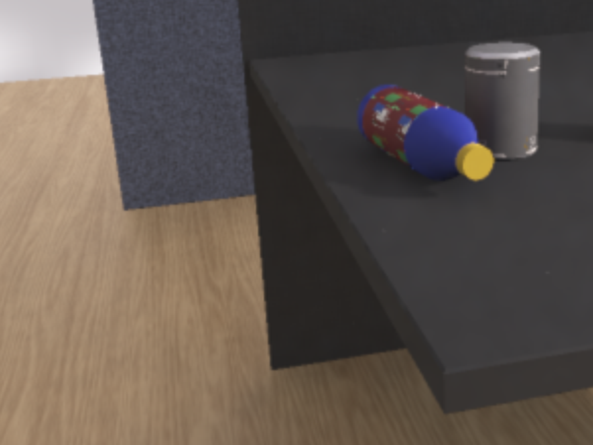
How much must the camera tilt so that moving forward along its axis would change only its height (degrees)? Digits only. 69
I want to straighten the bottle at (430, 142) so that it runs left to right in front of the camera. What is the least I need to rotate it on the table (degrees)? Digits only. 72
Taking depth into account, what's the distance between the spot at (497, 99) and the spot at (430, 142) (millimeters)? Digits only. 105
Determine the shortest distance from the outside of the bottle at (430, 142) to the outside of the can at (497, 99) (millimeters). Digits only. 23
